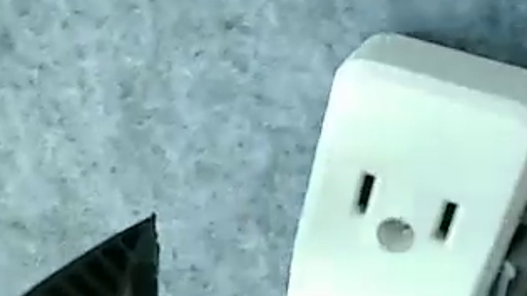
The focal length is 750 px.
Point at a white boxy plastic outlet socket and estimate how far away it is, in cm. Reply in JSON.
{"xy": [435, 137], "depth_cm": 10.5}
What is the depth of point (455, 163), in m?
0.106
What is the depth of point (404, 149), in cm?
10.8
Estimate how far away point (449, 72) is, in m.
0.106
